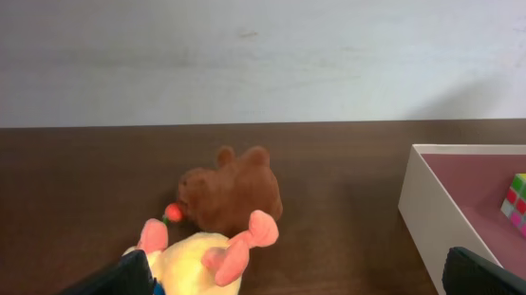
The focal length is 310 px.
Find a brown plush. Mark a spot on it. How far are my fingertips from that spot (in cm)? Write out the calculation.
Where the fingertips would meet: at (298, 265), depth ≈ 9.5 cm
Brown plush: at (234, 190), depth ≈ 32.4 cm
Ahead = object depth - fingertip depth = 32.4 - 9.5 = 22.9 cm
Right of the fingertips ≈ -6.9 cm
Down from the fingertips ≈ 0.2 cm
Total distance = sqrt(ahead^2 + right^2 + down^2) = sqrt(22.9^2 + (-6.9)^2 + 0.2^2) = 23.9 cm
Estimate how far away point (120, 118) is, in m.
0.590
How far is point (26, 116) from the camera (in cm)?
56.9
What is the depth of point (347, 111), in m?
0.631
